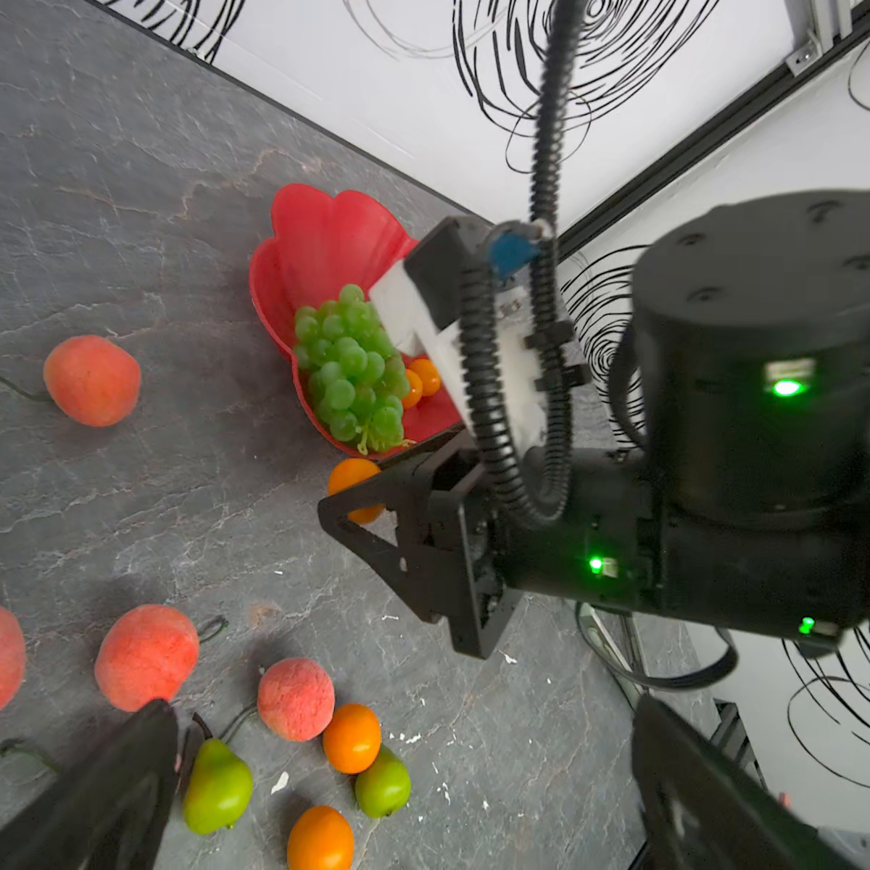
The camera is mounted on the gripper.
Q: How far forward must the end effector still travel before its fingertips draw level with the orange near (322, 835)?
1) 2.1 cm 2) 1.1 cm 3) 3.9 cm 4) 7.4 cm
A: 4
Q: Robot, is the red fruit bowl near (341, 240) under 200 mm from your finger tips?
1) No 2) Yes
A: 1
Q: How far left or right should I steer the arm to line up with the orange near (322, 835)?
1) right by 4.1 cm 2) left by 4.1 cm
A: 2
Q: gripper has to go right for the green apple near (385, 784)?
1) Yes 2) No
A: 2
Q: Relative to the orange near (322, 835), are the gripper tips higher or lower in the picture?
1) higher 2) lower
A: 1
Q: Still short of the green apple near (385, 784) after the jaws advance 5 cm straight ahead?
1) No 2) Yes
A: 2
